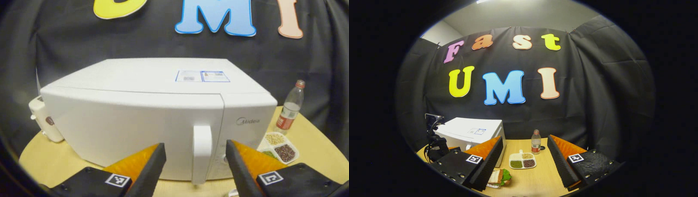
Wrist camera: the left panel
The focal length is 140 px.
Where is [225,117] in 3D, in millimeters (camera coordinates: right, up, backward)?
(61, -28, -159)

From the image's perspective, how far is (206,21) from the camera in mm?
474

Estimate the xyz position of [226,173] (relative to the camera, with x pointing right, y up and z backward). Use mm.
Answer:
(102, -187, -242)

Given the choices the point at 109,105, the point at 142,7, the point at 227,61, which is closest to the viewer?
the point at 109,105

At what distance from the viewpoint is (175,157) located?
0.703ft

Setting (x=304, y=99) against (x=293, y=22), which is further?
(x=304, y=99)

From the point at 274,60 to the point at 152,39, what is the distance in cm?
57.2

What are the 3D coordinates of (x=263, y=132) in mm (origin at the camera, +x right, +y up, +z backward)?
(129, -64, -170)

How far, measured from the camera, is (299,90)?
30.3 centimetres

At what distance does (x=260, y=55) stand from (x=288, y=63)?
181 millimetres

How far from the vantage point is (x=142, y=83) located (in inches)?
8.42

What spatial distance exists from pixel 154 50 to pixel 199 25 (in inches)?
8.92

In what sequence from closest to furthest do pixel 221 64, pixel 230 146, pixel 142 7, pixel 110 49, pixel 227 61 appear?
pixel 230 146 < pixel 221 64 < pixel 227 61 < pixel 142 7 < pixel 110 49

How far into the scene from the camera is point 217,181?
0.279 m

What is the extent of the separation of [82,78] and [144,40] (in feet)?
1.173

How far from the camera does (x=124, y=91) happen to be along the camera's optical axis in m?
0.187

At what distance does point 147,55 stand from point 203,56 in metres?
0.238

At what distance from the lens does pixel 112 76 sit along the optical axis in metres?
0.254

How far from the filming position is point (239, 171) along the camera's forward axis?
0.090 metres

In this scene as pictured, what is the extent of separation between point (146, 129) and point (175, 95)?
67mm

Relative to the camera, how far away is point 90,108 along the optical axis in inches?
7.02

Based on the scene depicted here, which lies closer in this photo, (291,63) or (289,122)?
(289,122)
